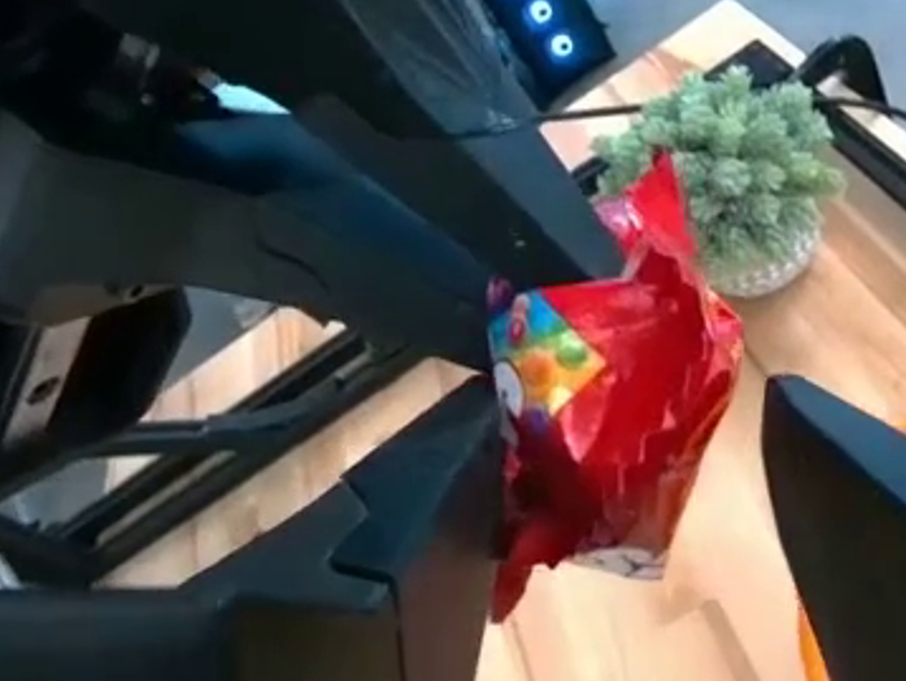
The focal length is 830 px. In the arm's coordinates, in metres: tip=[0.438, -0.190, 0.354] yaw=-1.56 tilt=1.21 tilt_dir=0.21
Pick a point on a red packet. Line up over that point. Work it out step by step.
Red packet: at (618, 350)
Spot straight below the gripper: (657, 419)
Error right in the picture ≈ 0.004 m
Error up in the picture ≈ -0.005 m (measured parallel to the ground, though from here the point appears above the landing spot)
Picture right, in the arm's axes = (cos(yaw), sin(yaw)) = (cos(-1.56), sin(-1.56)) = (0.011, -1.000)
Picture up, in the arm's axes = (-sin(yaw), cos(yaw)) = (1.000, 0.011)
Move = error right × picture right + error up × picture up = 0.004 × (0.011, -1.000) + (-0.005) × (1.000, 0.011) = (-0.005, -0.004) m
New position = tip + move = (0.438, -0.190) + (-0.005, -0.004) = (0.433, -0.194) m
Length of the move = √((-0.005)² + (-0.004)²) = 0.006 m
Lined up before the move (within 0.02 m)? 0.006 < 0.02, so yes
